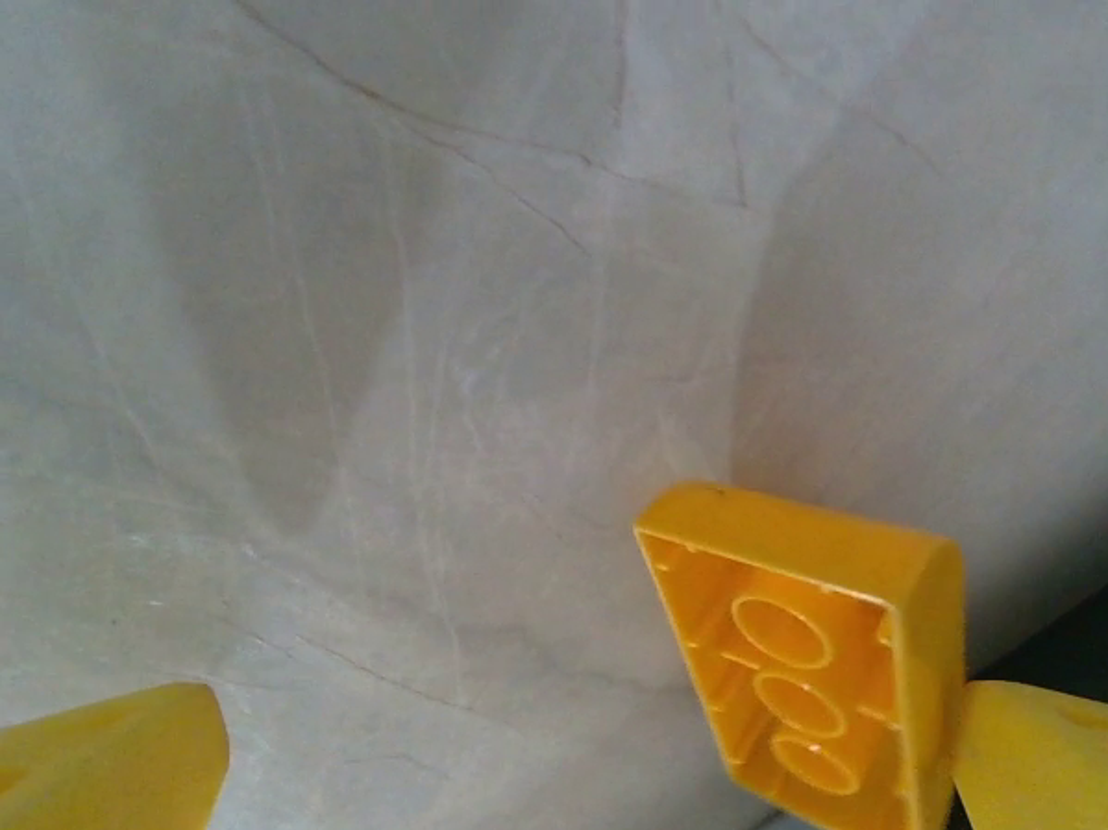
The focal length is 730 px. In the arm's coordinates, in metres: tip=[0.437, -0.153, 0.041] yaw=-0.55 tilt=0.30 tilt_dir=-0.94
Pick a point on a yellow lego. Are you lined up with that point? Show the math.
Yellow lego: at (814, 675)
Spot straight below the gripper: (551, 615)
Gap right in the image: about 0.026 m
Gap up in the image: about 0.009 m, after correcting for the viewing angle (in raw pixels, the point is below the landing spot)
Image right, in the arm's axes = (cos(yaw), sin(yaw)) = (cos(-0.55), sin(-0.55)) = (0.853, -0.523)
Image up, in the arm's axes = (-sin(yaw), cos(yaw)) = (0.523, 0.853)
Move = gap right * image right + gap up * image up = 0.026 * (0.853, -0.523) + 0.009 * (0.523, 0.853) = (0.027, -0.006) m
Target = tip + move = (0.437, -0.153) + (0.027, -0.006) = (0.464, -0.159) m
Distance to move = sqrt(0.027^2 + (-0.006)^2) = 0.028 m
Lined up (within 0.02 m)? 0.028 >= 0.02, so no
